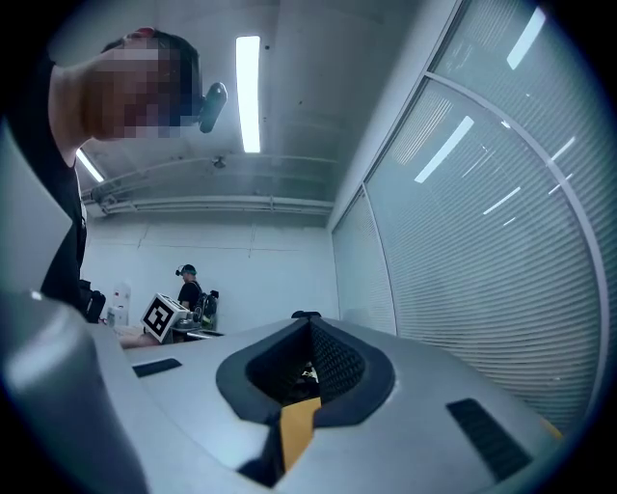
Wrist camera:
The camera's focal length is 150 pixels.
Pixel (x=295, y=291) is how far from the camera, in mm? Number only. 2175
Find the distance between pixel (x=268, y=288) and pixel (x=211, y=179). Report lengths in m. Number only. 2.31
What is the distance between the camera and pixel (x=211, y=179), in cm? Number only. 238
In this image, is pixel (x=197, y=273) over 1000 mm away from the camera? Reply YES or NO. YES
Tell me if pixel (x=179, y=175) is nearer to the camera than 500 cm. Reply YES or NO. YES
